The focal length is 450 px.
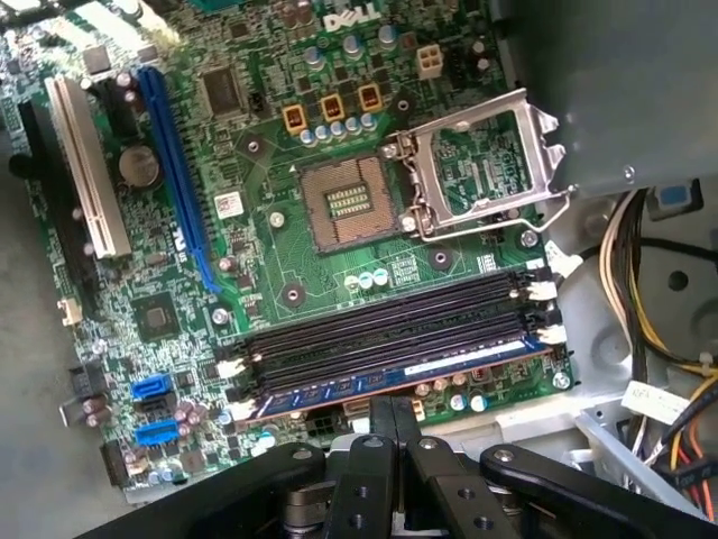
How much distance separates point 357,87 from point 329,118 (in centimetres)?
2.2

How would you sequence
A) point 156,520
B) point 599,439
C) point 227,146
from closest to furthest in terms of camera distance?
point 156,520
point 599,439
point 227,146

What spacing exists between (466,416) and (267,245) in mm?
136

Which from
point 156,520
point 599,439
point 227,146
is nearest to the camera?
point 156,520

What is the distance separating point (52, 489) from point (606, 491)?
0.752 feet

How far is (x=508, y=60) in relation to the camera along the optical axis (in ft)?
0.71

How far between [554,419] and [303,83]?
0.21 meters

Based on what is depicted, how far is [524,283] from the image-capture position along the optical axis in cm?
20.3

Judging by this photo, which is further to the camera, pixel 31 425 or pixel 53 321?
pixel 53 321

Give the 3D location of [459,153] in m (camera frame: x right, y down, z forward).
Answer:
(0.048, -0.058, 0.213)

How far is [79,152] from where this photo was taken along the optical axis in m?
0.21

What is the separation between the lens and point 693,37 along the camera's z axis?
0.347ft

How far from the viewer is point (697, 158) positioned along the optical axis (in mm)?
114

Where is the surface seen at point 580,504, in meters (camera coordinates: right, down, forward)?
(0.044, 0.046, 0.088)

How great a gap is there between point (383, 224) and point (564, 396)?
0.13m

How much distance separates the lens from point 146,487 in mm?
242

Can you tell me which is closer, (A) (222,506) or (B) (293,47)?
(A) (222,506)

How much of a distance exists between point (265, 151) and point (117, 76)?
0.251ft

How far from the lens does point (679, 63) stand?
11.2cm

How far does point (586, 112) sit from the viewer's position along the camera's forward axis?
0.532ft

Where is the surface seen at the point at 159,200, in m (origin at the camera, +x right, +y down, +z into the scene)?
(-0.100, -0.037, 0.222)

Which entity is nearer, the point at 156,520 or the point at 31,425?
the point at 156,520

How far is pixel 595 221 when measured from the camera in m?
0.22
